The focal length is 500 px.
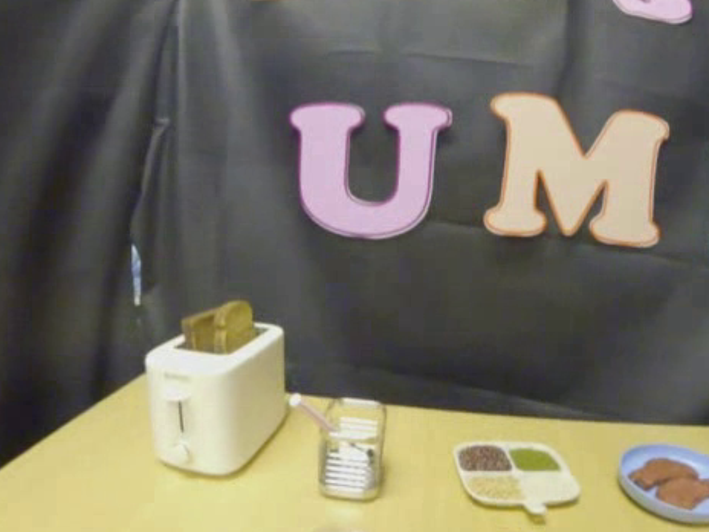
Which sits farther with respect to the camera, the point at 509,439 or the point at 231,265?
the point at 231,265

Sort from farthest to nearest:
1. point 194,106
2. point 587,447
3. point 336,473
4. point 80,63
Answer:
point 194,106 > point 80,63 > point 587,447 > point 336,473

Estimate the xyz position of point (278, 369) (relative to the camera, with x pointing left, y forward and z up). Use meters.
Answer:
(0.106, 0.669, -0.158)

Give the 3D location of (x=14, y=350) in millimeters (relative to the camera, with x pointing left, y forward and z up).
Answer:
(623, 749, -134)

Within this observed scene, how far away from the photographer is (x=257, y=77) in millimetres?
981

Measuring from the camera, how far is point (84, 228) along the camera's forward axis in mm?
886

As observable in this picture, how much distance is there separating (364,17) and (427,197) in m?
0.479

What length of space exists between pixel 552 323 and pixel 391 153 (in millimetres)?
480

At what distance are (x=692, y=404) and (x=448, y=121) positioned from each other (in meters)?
0.815

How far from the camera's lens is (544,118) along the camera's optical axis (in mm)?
884

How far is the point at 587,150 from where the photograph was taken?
0.872 metres

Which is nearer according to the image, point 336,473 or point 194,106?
point 336,473

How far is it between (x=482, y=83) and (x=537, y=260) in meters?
0.414

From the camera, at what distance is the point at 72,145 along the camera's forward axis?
843 mm

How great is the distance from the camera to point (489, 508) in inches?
19.36

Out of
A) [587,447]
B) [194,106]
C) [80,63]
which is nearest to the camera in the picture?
[587,447]

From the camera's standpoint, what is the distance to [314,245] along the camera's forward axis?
97.8cm

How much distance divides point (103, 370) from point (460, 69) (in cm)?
98.2

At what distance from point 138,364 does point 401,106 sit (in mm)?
803

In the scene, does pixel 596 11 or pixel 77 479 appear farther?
pixel 596 11

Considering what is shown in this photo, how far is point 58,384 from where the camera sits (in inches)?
32.70

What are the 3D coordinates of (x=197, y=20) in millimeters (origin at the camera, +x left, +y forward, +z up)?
(367, 982, 663)

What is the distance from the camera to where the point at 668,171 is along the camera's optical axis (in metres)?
0.843
